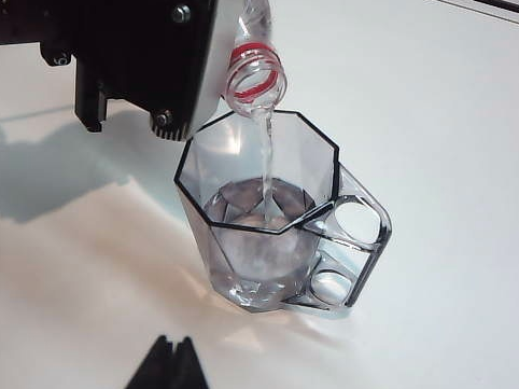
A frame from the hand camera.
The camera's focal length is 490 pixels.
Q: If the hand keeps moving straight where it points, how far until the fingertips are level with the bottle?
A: 148 millimetres
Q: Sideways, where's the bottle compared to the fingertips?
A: 21 millimetres to the right
